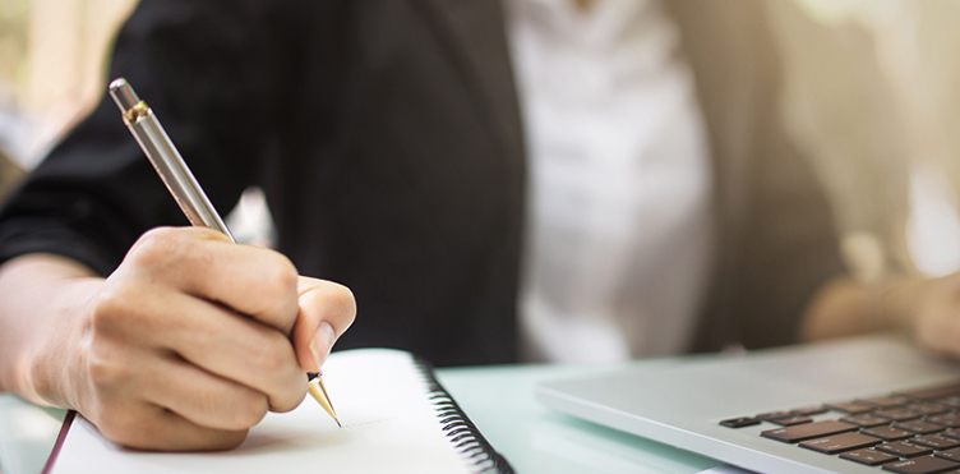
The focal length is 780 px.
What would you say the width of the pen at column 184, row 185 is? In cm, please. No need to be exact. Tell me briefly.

The pen at column 184, row 185: about 1 cm.

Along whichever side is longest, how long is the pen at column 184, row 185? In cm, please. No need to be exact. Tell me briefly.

About 13 cm.

